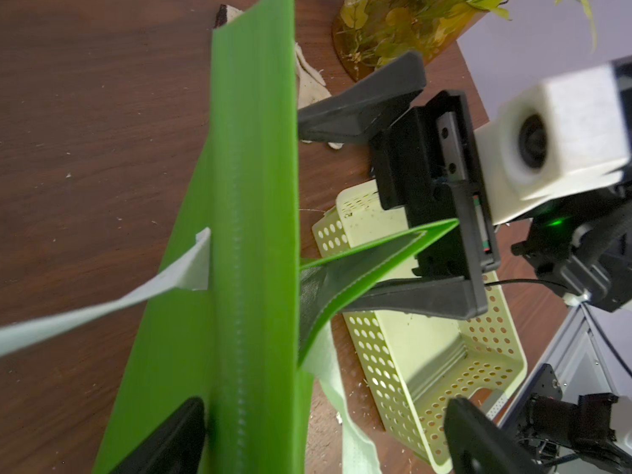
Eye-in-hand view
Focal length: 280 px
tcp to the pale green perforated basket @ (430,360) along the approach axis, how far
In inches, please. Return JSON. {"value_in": 9.3}
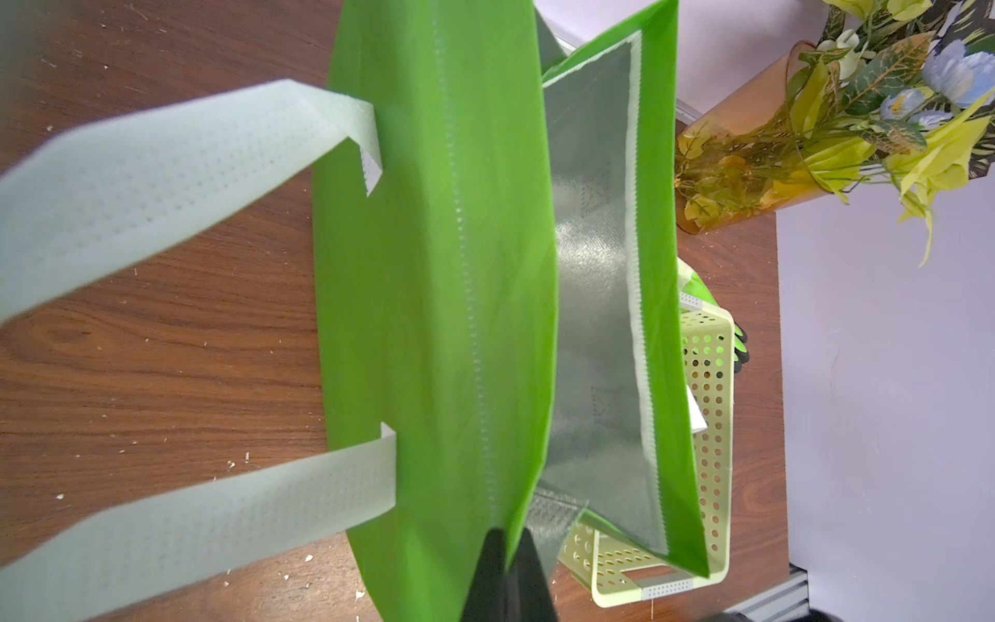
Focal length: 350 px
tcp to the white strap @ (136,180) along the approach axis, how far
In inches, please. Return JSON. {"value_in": 0.7}
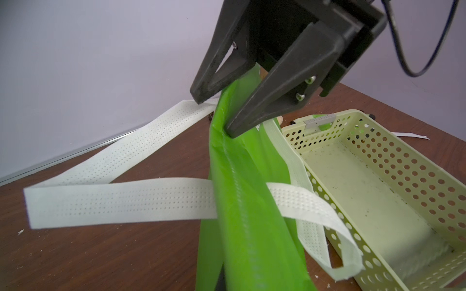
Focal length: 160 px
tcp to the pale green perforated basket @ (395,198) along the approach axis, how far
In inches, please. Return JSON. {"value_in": 7.6}
